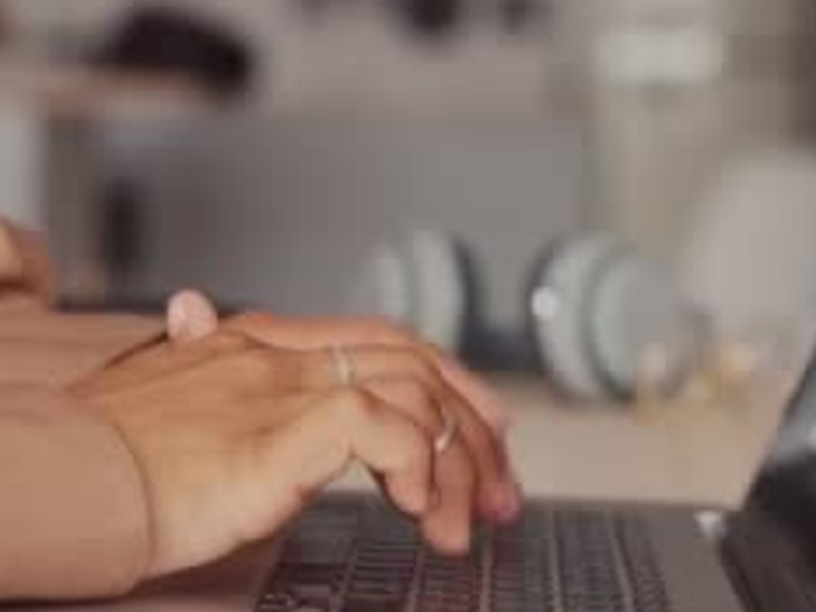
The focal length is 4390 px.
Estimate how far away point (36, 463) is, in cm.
100.8
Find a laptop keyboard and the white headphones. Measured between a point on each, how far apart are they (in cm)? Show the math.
Laptop keyboard: pixel (474, 585), depth ≈ 108.3 cm
White headphones: pixel (558, 316), depth ≈ 170.5 cm
Offset in the image plane ≈ 8.8 cm
Depth offset = 170.5 - 108.3 = 62.2 cm
Straight-line distance = √(offset in the image plane² + depth offset²) = √(8.8² + 62.2²) = 62.8 cm
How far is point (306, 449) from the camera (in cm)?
101.6
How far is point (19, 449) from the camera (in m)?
1.010
